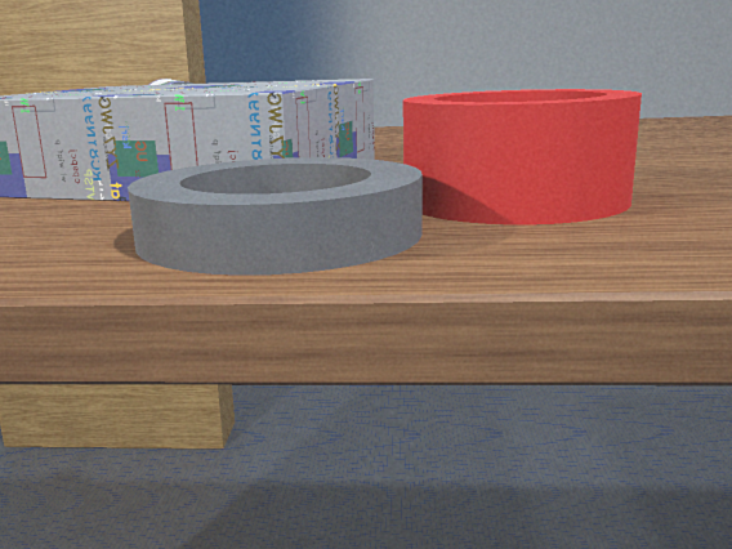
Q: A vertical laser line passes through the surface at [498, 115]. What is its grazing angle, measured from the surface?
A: about 0 degrees
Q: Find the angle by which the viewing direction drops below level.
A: about 16 degrees
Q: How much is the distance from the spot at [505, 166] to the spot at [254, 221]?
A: about 11.5 cm
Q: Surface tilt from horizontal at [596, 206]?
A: about 90 degrees
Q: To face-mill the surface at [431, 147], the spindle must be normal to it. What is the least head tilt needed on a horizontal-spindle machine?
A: about 0 degrees
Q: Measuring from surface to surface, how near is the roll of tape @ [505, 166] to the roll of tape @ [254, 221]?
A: about 1.2 cm
